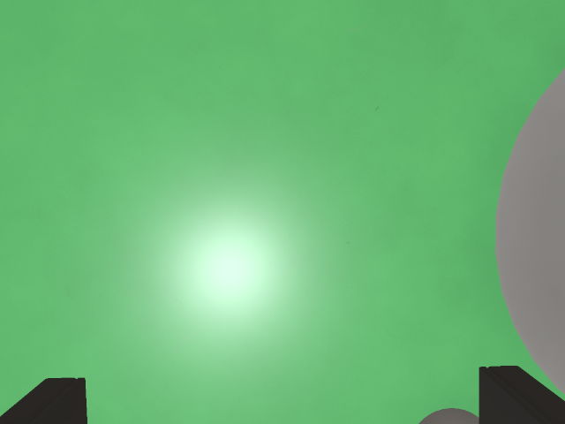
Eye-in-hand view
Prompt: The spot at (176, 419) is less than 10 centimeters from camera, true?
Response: no

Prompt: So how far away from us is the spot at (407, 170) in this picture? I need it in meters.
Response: 0.265 meters

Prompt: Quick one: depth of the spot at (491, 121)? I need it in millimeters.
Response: 264 millimeters

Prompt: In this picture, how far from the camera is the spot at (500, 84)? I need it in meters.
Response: 0.263 meters

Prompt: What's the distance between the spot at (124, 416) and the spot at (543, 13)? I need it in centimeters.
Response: 32.5 centimeters

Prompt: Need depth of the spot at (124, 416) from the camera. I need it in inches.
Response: 10.7 inches

